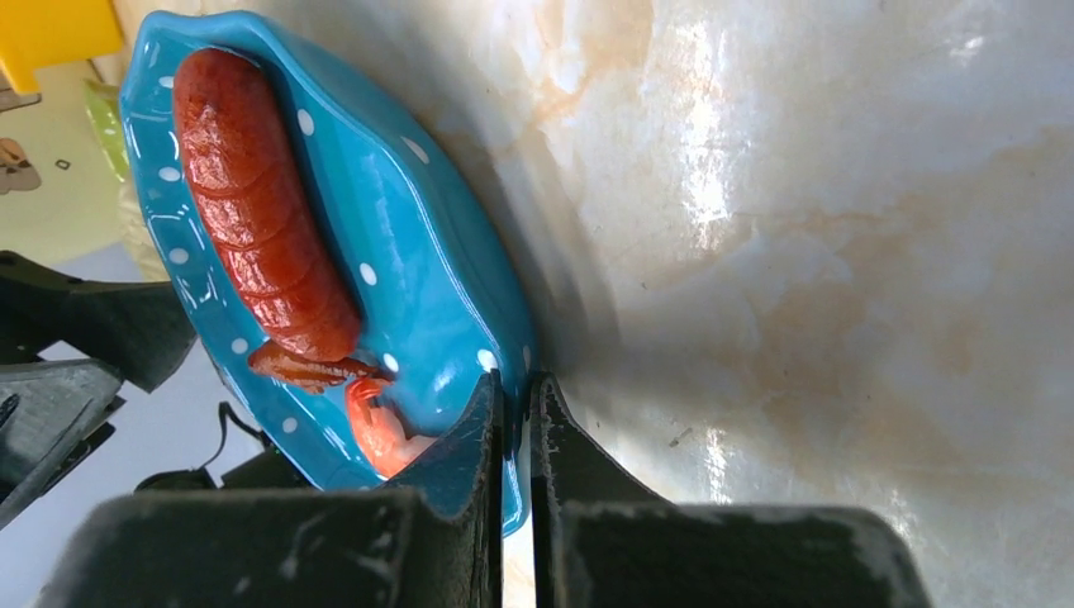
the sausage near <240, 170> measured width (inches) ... 1.2
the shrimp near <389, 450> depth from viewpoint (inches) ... 7.9
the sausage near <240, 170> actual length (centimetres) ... 9.7
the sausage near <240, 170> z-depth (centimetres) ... 15.1
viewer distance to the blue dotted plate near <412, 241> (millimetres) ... 152
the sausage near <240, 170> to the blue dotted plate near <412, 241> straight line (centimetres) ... 5.2
